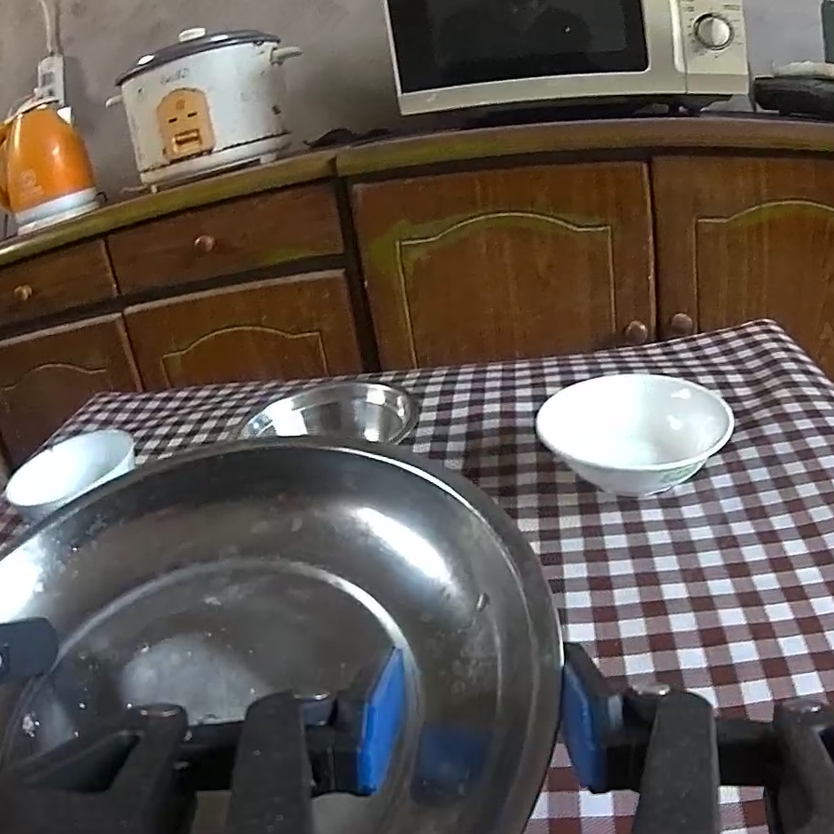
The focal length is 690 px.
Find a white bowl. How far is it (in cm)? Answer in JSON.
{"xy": [635, 436], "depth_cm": 56.4}
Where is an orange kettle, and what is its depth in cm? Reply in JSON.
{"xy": [35, 163], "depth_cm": 91.5}
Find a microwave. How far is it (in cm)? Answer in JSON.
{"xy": [572, 11], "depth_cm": 70.9}
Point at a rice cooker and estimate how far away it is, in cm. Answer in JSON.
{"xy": [200, 104], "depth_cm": 85.6}
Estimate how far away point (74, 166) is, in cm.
96.3
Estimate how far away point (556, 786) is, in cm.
30.8
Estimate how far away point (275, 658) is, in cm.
17.8
